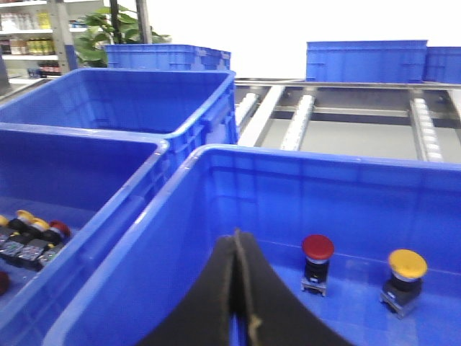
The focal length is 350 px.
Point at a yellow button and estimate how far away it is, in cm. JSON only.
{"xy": [407, 263], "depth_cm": 39.8}
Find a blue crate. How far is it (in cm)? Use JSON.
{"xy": [367, 61], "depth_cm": 135.9}
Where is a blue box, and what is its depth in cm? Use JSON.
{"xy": [87, 179], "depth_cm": 60.3}
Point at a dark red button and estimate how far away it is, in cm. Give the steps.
Location: (318, 246)
Endpoints: (302, 247), (333, 247)
Size in the image = 333 − 302 = 31 px
Real size ≈ 3.8 cm
Depth = focal length × real size ÷ size in the image = 350 × 3.8 ÷ 31 = 42.9 cm
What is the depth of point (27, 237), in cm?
56.6
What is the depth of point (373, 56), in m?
1.347
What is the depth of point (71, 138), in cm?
56.0
